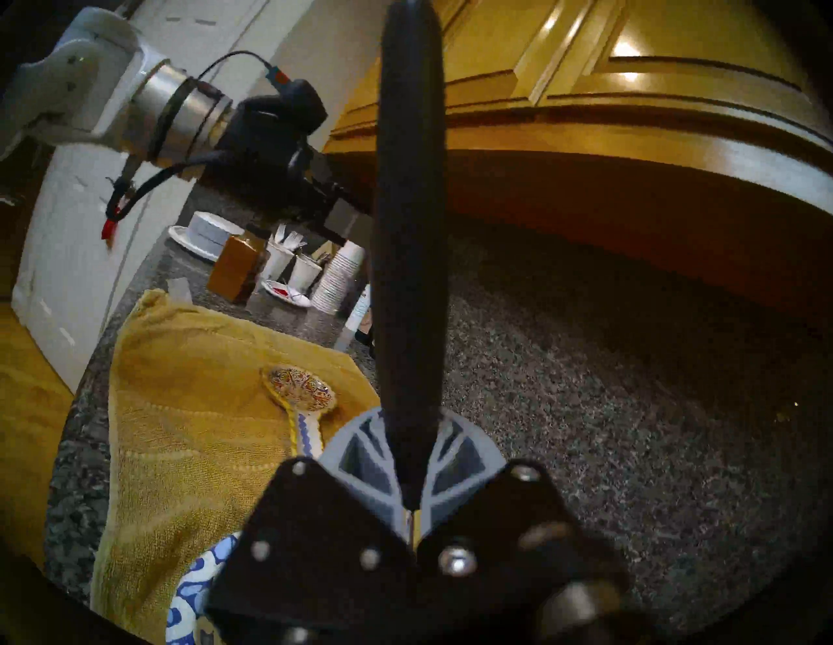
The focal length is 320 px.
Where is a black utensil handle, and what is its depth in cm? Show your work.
Position in the image: (407, 226)
Opposite edges: (371, 255), (447, 254)
Size in the image = √((447 − 371)² + (255 − 254)²) = 76 px
Real size ≈ 1.8 cm
Depth = focal length × real size ÷ size in the image = 320 × 1.8 ÷ 76 = 7.6 cm
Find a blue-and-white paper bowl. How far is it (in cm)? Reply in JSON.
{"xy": [190, 585], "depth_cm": 12.1}
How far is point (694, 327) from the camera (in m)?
0.425
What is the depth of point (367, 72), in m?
1.006
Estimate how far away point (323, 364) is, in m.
0.590
